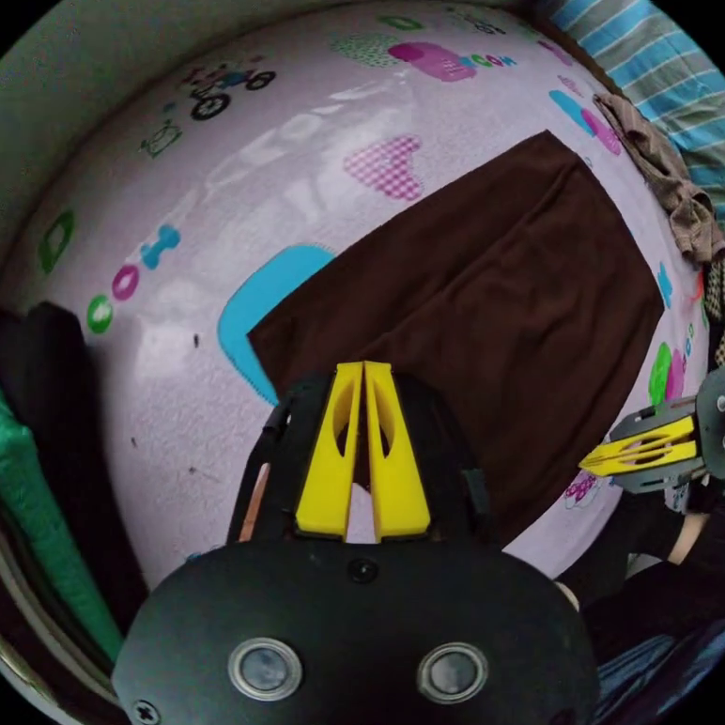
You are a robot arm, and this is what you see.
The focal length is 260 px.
Question: How far is point (564, 238) to point (492, 337)?
[A] 18 cm
[B] 33 cm
Answer: A

Question: How far is point (429, 335) to point (494, 254)?
[A] 11 cm
[B] 7 cm
Answer: A

Question: How far is point (420, 228) to point (376, 274)?
[A] 11 cm
[B] 17 cm
[C] 7 cm
[D] 28 cm
Answer: C

Question: Where along the depth axis is point (492, 337), counting from the camera?
[A] 11 cm
[B] 24 cm
[C] 51 cm
Answer: B

Question: From the camera, how far is point (564, 238)?
[A] 84 cm
[B] 14 cm
[C] 46 cm
[D] 25 cm
Answer: D

